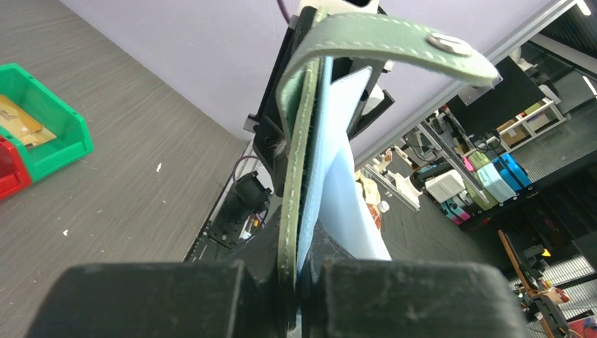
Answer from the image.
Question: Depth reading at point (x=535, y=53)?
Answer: About 4.89 meters.

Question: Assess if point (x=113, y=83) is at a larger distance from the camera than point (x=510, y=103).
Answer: no

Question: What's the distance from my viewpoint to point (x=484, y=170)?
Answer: 4.69 meters, roughly.

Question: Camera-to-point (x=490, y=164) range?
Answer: About 4.69 meters from the camera.

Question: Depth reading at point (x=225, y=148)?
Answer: Somewhere near 0.88 meters.

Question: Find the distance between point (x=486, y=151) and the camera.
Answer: It's 5.13 meters away.

